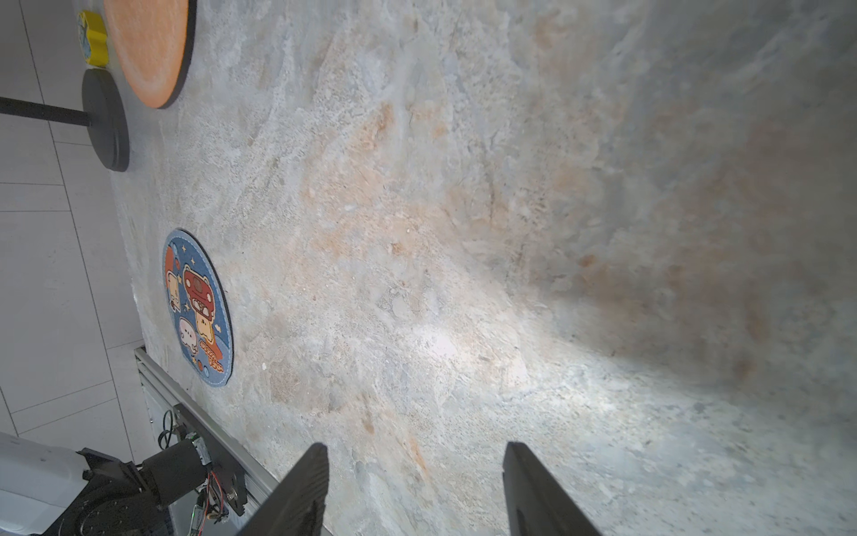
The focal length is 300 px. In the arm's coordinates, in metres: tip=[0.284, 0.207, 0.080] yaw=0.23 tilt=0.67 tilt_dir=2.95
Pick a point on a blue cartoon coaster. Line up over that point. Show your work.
Blue cartoon coaster: pixel (197, 304)
Spot straight below the gripper: (497, 366)
Gap right in the picture ≈ -0.367 m
Gap up in the picture ≈ -0.034 m, ignoring height (the point only appears above the landing spot because of the viewpoint)
Picture right, in the arm's axes = (cos(yaw), sin(yaw)) = (cos(0.23), sin(0.23)) = (0.974, 0.228)
Picture up, in the arm's axes = (-sin(yaw), cos(yaw)) = (-0.228, 0.974)
Move = gap right * picture right + gap up * picture up = -0.367 * (0.974, 0.228) + (-0.034) * (-0.228, 0.974) = (-0.350, -0.117) m
Target = tip + move = (0.284, 0.207) + (-0.350, -0.117) = (-0.066, 0.090) m
Length of the move = sqrt((-0.350)^2 + (-0.117)^2) = 0.369 m
Lined up before the move (within 0.02 m)? 0.369 >= 0.02, so no
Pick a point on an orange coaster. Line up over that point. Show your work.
Orange coaster: pixel (150, 27)
Spot straight below the gripper: (497, 366)
Gap right in the picture ≈ -0.351 m
Gap up in the picture ≈ 0.227 m
Picture right, in the arm's axes = (cos(yaw), sin(yaw)) = (cos(0.23), sin(0.23)) = (0.974, 0.228)
Picture up, in the arm's axes = (-sin(yaw), cos(yaw)) = (-0.228, 0.974)
Move = gap right * picture right + gap up * picture up = -0.351 * (0.974, 0.228) + 0.227 * (-0.228, 0.974) = (-0.394, 0.141) m
Target = tip + move = (0.284, 0.207) + (-0.394, 0.141) = (-0.110, 0.348) m
Length of the move = sqrt((-0.394)^2 + 0.141^2) = 0.418 m
Lined up before the move (within 0.02 m)? 0.418 >= 0.02, so no
